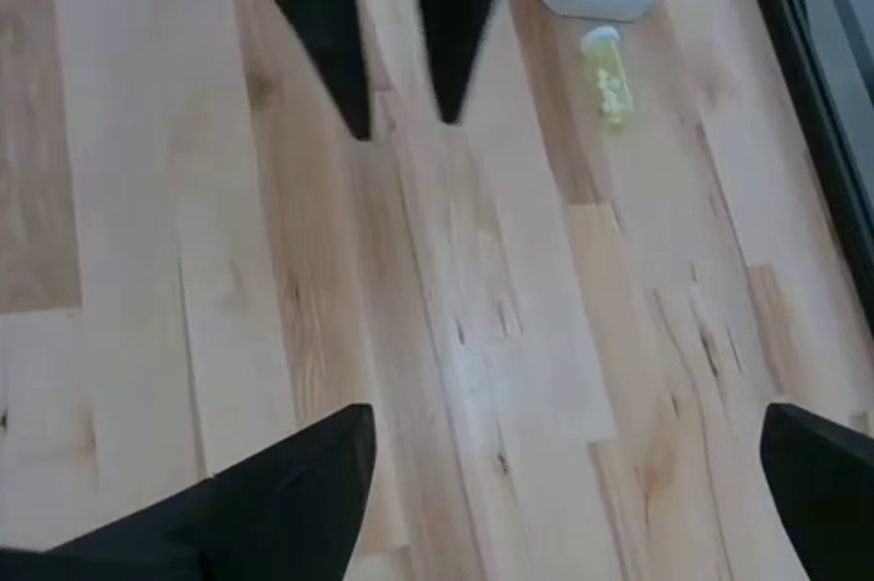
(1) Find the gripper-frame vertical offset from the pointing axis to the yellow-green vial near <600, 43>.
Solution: 96 millimetres up
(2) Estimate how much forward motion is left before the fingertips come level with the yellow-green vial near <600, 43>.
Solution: 362 millimetres
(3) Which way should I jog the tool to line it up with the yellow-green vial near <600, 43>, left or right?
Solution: Right
